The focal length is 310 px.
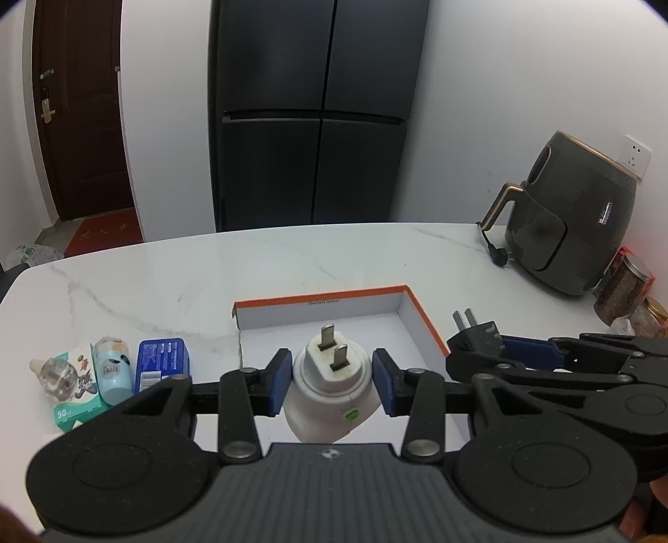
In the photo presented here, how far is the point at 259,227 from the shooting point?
140.6cm

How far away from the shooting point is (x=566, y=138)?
418mm

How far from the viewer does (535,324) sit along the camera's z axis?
457 millimetres

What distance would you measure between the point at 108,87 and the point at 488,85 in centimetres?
208.5

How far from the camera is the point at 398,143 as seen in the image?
1306 mm

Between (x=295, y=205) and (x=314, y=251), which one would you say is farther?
(x=295, y=205)

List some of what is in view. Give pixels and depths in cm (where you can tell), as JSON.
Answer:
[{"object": "marble table", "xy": [292, 259], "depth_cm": 51.4}, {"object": "charger", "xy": [474, 330], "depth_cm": 17.3}, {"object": "dark air fryer", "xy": [580, 217], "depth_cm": 43.3}, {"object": "pale blue bottle", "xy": [112, 369], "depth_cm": 26.6}, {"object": "clear bottle", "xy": [71, 384]}, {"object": "blue tin", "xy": [163, 363], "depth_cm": 29.8}]

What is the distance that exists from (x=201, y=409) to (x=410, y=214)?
4.919 ft

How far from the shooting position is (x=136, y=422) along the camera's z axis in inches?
2.42

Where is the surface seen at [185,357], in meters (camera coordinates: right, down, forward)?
(-0.169, 0.082, 0.324)

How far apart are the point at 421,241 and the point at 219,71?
38.18 inches

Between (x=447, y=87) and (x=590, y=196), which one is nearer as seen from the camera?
(x=590, y=196)

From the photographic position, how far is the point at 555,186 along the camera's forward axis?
17.96 inches

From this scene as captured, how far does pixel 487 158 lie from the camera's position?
3.052ft

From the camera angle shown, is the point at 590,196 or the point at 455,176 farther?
the point at 455,176

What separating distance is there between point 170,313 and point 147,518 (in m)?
0.409

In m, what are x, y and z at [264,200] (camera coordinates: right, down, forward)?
(-0.301, -0.377, 1.319)

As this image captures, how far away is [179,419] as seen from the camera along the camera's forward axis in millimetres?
73
